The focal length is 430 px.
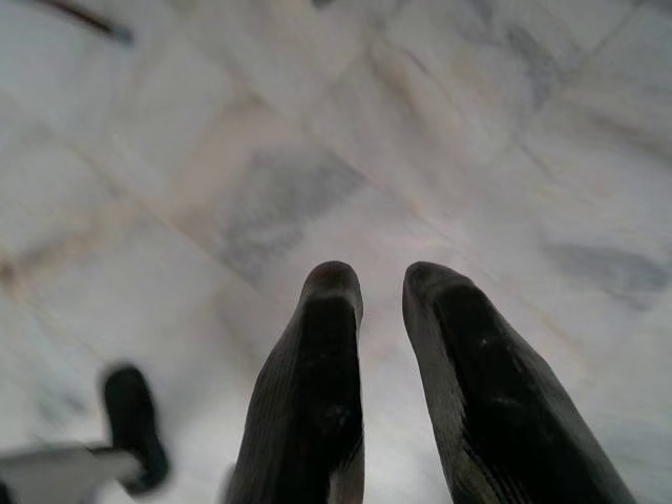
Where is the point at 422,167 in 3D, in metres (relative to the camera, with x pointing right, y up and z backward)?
(0.137, 0.134, -0.685)

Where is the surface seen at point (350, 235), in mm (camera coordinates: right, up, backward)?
(20, 23, -676)

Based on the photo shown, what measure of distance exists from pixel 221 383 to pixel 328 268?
2.051 feet

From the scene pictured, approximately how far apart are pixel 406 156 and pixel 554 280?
1.002 ft

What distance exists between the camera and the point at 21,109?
768mm

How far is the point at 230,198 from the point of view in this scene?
0.688 meters

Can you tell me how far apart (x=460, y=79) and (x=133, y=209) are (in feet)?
1.902

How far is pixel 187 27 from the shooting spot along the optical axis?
0.769 meters

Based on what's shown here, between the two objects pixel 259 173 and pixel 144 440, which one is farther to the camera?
pixel 259 173

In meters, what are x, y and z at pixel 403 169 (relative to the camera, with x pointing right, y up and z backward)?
(0.107, 0.130, -0.685)

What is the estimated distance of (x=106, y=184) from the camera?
2.291ft

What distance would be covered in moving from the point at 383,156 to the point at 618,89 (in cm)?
47.2

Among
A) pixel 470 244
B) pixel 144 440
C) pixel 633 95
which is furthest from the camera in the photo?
pixel 633 95

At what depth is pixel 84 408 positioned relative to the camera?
656 millimetres

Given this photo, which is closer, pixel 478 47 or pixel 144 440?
pixel 144 440

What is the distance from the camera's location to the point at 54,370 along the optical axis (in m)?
0.661

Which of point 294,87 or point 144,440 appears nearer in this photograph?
point 144,440

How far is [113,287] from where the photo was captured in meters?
0.673

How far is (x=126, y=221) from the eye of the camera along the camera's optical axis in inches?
27.00

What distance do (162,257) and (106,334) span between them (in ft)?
0.483

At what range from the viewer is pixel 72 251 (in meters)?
0.680

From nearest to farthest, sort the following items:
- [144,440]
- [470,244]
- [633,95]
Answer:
[144,440], [470,244], [633,95]

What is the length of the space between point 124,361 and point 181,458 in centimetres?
17.3
